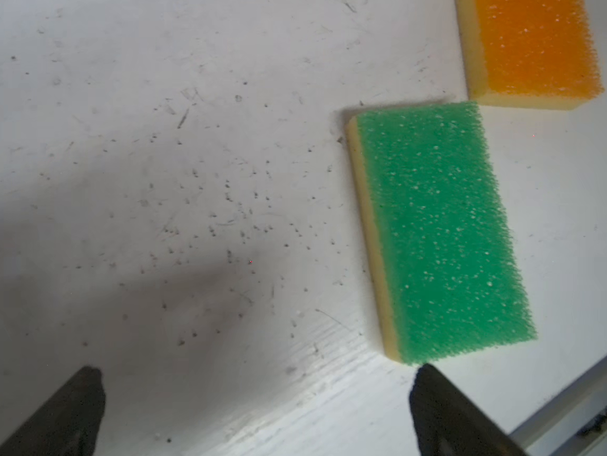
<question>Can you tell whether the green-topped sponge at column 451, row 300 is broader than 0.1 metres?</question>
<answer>no</answer>
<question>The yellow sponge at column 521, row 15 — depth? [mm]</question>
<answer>About 207 millimetres from the camera.</answer>
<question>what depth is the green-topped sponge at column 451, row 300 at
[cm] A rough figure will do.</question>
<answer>Roughly 17 centimetres from the viewpoint.</answer>
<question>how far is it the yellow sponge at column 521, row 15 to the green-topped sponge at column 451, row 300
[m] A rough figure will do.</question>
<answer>Close to 0.16 metres.</answer>
